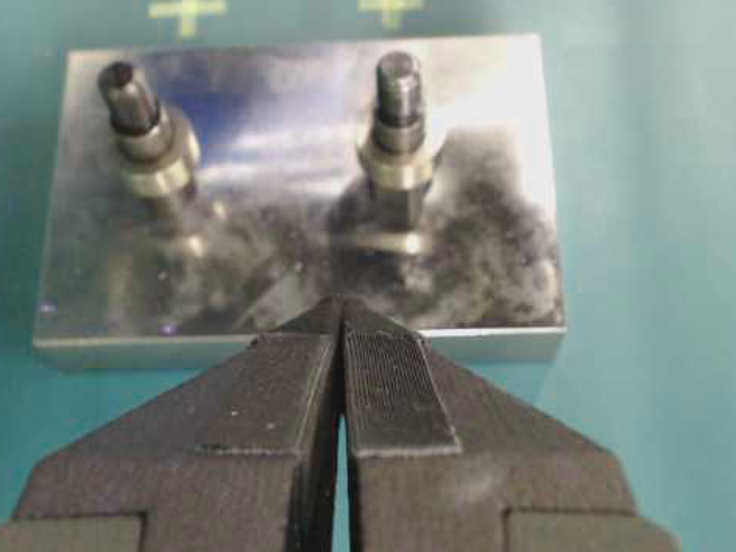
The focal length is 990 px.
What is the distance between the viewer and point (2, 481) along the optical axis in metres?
0.283

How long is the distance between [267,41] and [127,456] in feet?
0.888

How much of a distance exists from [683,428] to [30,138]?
22.6 cm

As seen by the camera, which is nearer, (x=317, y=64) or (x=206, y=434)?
(x=206, y=434)

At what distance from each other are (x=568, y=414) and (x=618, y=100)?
0.354 ft

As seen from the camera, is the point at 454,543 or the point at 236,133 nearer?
the point at 454,543

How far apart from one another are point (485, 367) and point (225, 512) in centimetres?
21.3

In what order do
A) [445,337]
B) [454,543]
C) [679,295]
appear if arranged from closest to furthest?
1. [454,543]
2. [445,337]
3. [679,295]

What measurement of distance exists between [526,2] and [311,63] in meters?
0.084

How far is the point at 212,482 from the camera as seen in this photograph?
0.085 m

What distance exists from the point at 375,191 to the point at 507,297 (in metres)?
0.047

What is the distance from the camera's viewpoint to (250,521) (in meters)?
0.081

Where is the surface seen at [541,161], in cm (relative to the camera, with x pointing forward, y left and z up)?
(29.2, -5.1, 3.4)

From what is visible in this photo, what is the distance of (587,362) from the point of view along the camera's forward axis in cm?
28.9

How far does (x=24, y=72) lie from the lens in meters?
0.341

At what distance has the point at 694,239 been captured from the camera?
0.303 metres

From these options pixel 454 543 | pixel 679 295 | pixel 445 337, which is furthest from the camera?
pixel 679 295

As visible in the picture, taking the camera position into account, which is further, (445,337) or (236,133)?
(236,133)

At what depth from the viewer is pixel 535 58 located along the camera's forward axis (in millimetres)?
306

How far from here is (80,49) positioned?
0.344 metres

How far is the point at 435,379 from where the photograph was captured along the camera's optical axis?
11.5 centimetres

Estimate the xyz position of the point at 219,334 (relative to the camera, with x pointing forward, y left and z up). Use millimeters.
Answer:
(274, 41, -16)

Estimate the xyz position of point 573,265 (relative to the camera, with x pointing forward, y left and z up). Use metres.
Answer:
(0.301, -0.062, 0.003)
